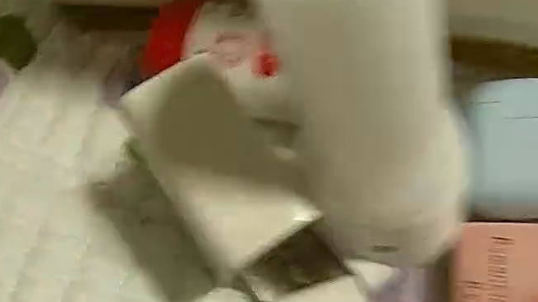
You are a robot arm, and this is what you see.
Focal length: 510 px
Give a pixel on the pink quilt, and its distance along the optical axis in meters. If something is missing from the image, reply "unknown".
unknown
